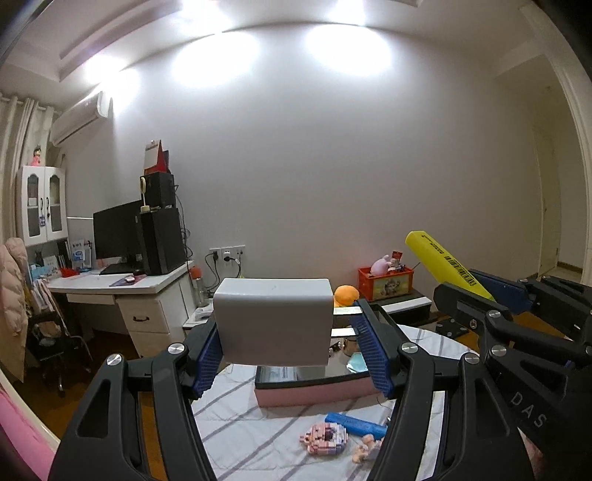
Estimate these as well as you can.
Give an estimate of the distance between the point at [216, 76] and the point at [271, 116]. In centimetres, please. about 55.2 centimetres
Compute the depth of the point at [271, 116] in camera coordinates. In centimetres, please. about 131.0 centimetres
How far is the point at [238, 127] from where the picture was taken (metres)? about 1.314 metres
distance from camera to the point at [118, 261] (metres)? about 1.335 metres
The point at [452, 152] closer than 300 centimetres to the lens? yes
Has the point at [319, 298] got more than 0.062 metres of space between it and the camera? yes
